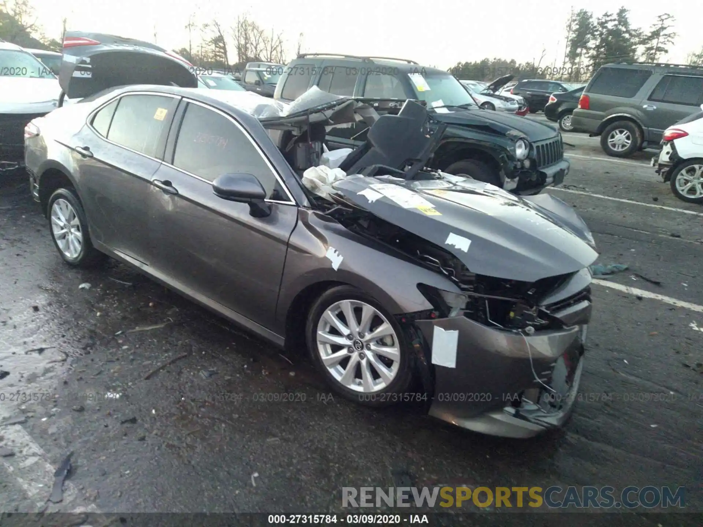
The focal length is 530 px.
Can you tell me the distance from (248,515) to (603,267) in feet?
15.1

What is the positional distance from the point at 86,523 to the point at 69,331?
1.88 meters

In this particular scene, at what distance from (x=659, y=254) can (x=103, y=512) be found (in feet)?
20.5

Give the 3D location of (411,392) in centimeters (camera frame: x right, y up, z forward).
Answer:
(34, -72, 296)

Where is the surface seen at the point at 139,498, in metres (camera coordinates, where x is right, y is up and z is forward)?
(-0.98, -1.09, 2.45)

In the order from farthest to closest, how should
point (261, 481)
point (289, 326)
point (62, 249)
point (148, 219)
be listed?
point (62, 249), point (148, 219), point (289, 326), point (261, 481)

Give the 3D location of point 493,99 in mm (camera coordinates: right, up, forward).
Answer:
(5437, 6263, 20234)

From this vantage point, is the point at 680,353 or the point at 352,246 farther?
the point at 680,353

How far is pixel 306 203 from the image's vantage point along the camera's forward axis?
3.25 meters

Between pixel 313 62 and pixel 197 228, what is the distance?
18.3 ft

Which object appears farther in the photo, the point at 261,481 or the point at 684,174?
the point at 684,174

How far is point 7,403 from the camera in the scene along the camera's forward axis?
10.1 ft

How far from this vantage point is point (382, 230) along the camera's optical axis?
10.00ft

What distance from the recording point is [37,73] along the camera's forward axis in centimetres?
941

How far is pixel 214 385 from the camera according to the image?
10.9 ft

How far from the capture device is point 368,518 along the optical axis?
2.46m

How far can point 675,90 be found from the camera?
41.3 feet

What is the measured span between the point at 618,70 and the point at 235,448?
46.9 ft

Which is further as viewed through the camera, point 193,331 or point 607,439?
point 193,331

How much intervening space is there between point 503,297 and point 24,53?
10.3 metres

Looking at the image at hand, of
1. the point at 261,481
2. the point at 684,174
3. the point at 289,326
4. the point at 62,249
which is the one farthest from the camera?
the point at 684,174

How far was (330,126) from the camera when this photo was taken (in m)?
4.16

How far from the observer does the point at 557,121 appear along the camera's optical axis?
1908cm
